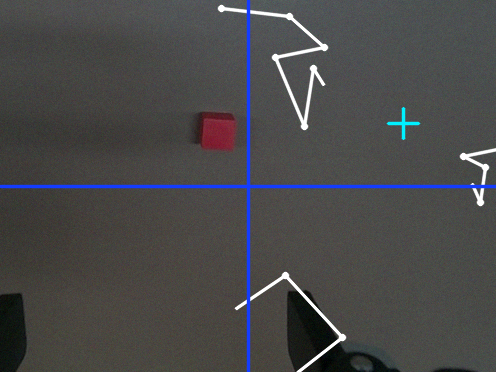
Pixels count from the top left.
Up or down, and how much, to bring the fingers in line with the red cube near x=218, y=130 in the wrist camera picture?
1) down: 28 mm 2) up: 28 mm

2) up: 28 mm

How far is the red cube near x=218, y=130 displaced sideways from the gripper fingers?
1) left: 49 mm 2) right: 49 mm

2) right: 49 mm

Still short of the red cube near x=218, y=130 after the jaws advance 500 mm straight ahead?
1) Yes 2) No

2) No

